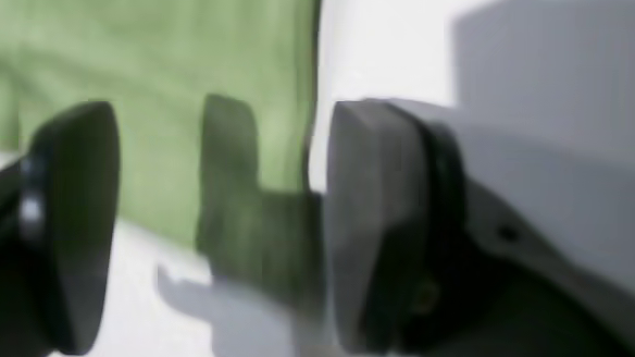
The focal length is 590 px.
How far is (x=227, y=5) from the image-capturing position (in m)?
0.139

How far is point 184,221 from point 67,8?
0.071 metres

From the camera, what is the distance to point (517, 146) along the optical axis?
0.388ft

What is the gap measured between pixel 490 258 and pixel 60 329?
6.3 cm

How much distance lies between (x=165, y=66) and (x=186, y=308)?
0.076m

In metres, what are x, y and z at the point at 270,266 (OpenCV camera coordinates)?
(-0.013, 0.024, 0.159)

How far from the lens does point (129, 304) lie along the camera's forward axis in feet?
0.647

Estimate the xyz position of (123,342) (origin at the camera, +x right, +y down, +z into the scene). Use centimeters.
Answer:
(-7.1, 6.0, 20.7)

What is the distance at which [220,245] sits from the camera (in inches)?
6.52

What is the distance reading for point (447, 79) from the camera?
0.120 meters

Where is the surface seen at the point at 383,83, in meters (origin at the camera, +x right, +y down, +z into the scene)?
(0.013, -0.020, 0.127)

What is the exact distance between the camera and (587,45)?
10.7 cm

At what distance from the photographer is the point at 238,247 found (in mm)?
163

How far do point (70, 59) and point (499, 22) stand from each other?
124 mm

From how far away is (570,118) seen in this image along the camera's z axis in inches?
4.41

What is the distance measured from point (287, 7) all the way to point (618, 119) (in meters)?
0.068

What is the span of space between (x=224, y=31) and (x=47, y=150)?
0.070m

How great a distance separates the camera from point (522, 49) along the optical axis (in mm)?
112
